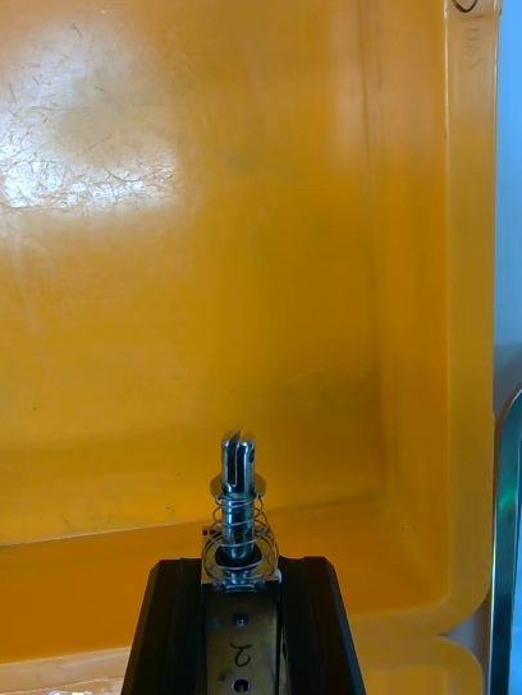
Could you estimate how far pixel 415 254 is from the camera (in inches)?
7.08

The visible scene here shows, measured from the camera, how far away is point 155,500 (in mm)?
249

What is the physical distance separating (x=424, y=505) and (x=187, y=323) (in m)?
0.12

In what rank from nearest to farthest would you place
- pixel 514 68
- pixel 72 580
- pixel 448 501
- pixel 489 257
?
pixel 489 257
pixel 448 501
pixel 514 68
pixel 72 580

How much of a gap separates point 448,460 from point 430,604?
64mm

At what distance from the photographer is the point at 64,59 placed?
18.8 centimetres

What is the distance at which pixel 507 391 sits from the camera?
0.803 feet

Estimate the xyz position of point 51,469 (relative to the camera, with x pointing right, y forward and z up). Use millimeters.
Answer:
(-101, 240, -59)

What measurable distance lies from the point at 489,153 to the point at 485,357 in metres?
0.06

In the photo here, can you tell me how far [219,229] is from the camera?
0.21 m

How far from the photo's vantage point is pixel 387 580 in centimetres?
21.0

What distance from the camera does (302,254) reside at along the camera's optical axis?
218 millimetres

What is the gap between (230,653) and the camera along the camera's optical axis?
9.4 cm

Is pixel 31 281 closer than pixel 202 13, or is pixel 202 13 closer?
pixel 202 13

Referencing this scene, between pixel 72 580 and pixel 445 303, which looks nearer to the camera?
pixel 445 303

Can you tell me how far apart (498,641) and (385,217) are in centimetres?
24.9

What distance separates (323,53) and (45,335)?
0.542 feet

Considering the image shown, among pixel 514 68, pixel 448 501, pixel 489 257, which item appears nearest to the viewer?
pixel 489 257

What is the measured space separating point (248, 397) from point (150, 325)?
0.06m

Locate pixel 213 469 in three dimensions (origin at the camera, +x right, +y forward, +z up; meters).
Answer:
(-0.023, 0.246, -0.059)

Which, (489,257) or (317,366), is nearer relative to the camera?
(489,257)

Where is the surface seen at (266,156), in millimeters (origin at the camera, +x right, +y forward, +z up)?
(2, 204, 78)

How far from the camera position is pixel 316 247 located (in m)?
0.22
